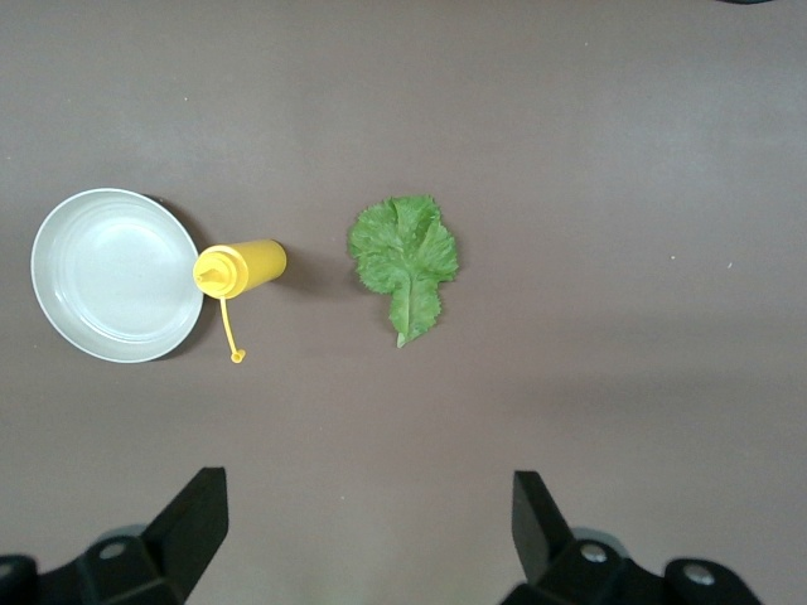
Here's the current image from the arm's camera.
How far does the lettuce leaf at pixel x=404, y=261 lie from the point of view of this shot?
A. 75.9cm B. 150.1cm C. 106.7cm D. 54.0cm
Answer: D
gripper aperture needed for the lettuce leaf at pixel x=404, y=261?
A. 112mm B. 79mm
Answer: A
